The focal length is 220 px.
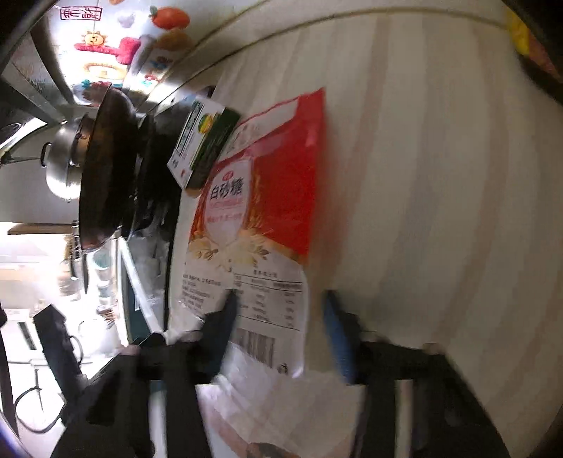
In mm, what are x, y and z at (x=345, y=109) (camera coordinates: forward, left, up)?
(109, -39, 78)

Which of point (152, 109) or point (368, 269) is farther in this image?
point (152, 109)

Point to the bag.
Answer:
(260, 197)

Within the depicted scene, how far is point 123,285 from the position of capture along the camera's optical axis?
825 mm

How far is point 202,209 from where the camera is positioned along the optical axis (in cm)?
19.1

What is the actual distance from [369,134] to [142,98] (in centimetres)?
68.9

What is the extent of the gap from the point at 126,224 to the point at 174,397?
318mm

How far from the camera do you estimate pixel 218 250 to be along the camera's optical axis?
16.8 cm

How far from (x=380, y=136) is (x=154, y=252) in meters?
0.36

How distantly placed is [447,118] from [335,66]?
0.09 meters

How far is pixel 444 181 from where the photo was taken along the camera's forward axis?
76 millimetres

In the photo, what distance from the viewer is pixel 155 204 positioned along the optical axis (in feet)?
0.92

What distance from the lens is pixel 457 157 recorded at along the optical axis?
0.230 ft

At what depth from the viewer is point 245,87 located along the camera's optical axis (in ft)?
0.57

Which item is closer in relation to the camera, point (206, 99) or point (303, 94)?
point (303, 94)

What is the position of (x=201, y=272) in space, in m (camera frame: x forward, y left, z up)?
(0.180, 0.069, -0.029)

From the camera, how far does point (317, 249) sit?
0.12 metres

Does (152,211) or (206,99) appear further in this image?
(152,211)
